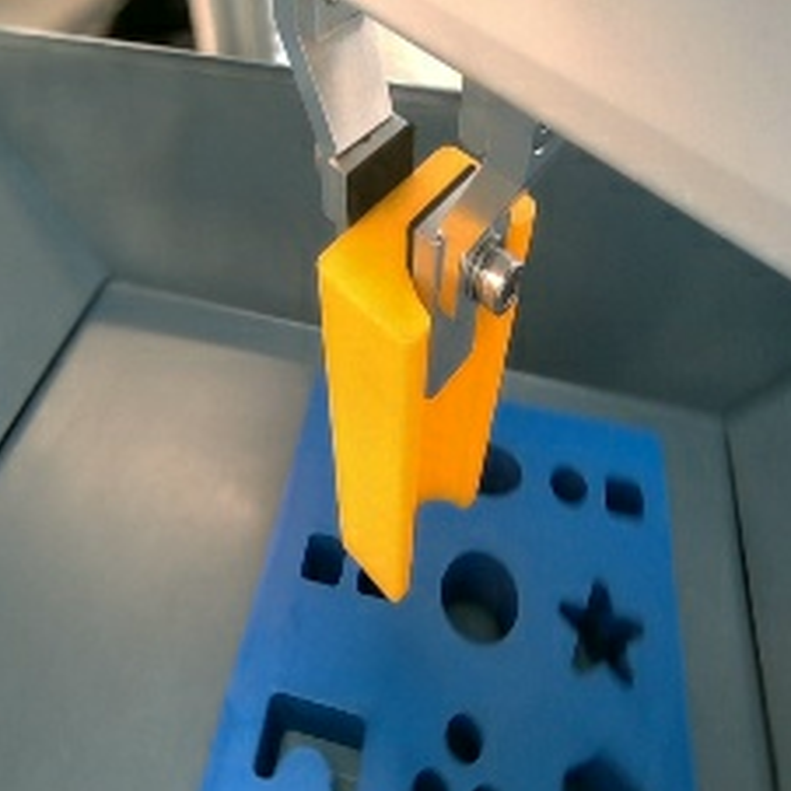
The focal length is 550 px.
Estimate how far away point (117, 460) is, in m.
0.407
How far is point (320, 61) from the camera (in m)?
0.115
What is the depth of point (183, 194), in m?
0.438
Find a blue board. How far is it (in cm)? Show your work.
Pixel: (516, 719)
Edges: (246, 638), (677, 638)
Size in pixels = 677 - 246 = 431 px
Real size ~ 22.9 cm
Depth = focal length * real size / size in pixels = 550 * 22.9 / 431 = 29.2 cm
